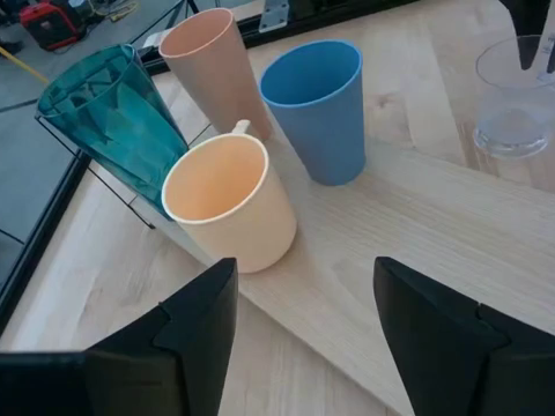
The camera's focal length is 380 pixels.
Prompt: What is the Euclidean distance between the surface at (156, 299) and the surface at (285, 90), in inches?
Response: 9.8

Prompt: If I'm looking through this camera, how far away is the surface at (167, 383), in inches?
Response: 2.1

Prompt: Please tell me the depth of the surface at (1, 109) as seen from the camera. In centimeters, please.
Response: 317.0

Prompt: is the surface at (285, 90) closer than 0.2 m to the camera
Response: No.

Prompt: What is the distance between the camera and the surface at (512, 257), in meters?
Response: 0.255

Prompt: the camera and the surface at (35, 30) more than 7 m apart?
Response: No.

